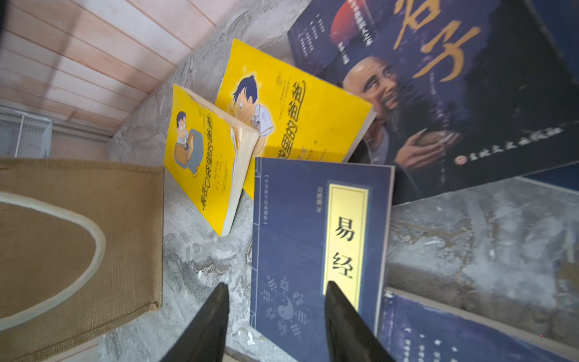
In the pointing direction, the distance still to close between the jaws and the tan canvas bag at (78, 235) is 6.6 inches.
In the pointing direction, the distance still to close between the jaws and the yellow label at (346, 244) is 2.4 inches.
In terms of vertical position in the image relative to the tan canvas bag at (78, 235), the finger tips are further down.
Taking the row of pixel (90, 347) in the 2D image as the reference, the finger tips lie above it.
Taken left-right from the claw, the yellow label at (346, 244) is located 2.1 inches right.
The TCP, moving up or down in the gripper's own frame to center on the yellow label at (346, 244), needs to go 1.2 inches down.
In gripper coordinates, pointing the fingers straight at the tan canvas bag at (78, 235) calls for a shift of 11.7 inches left and 4.6 inches down.
